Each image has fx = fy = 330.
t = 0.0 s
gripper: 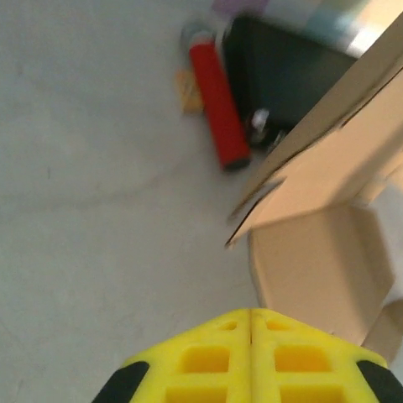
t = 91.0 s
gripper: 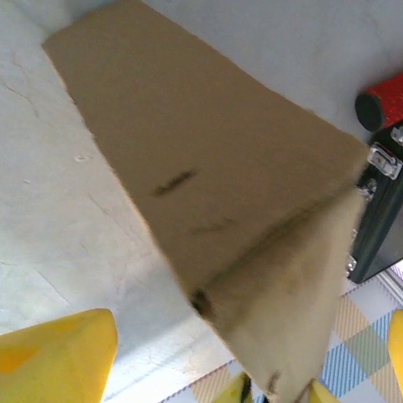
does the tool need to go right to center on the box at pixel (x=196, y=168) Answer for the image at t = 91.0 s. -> No.
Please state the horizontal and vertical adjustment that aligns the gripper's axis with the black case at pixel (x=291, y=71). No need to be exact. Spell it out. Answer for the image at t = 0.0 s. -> Sixty-one millimetres to the right, thirty-four millimetres up.
